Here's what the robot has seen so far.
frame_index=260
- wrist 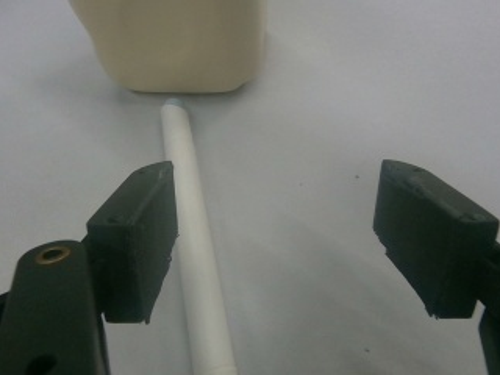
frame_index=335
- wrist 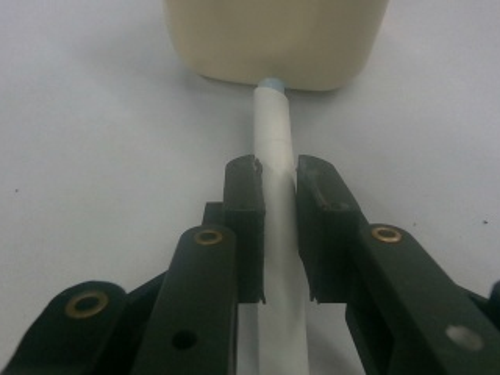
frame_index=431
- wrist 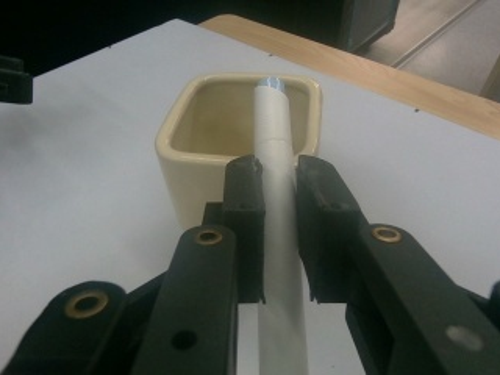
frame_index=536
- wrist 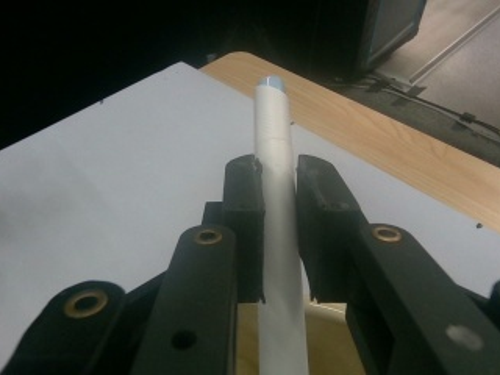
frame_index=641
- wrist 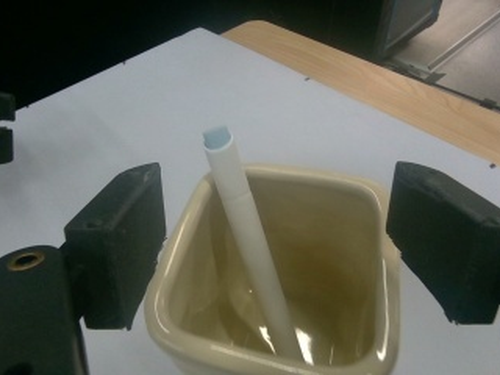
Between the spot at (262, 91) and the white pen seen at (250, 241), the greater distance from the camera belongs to the spot at (262, 91).
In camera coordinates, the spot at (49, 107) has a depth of 38.1 centimeters.
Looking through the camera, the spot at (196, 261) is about 14.0 centimeters away.
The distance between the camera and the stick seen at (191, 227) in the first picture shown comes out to 12.8 centimeters.
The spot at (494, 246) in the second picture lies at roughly 11.1 centimeters from the camera.
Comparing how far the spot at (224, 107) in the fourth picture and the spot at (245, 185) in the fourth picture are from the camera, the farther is the spot at (224, 107) in the fourth picture.
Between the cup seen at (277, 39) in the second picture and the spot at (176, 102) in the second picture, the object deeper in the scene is the spot at (176, 102) in the second picture.
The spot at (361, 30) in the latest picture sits 134.6 centimeters from the camera.
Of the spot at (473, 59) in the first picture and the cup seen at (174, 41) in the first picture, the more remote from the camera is the spot at (473, 59) in the first picture.
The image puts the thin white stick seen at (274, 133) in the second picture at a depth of 10.6 centimeters.
